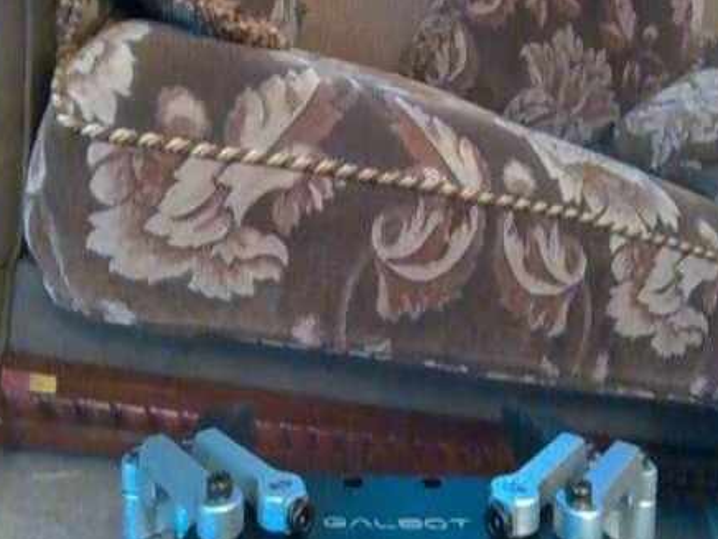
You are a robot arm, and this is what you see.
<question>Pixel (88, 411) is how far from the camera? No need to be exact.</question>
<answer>Its depth is about 63 cm.</answer>
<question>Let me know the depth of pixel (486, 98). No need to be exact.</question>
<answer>About 120 cm from the camera.</answer>
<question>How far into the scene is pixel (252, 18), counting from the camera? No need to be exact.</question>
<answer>It's 61 cm away.</answer>
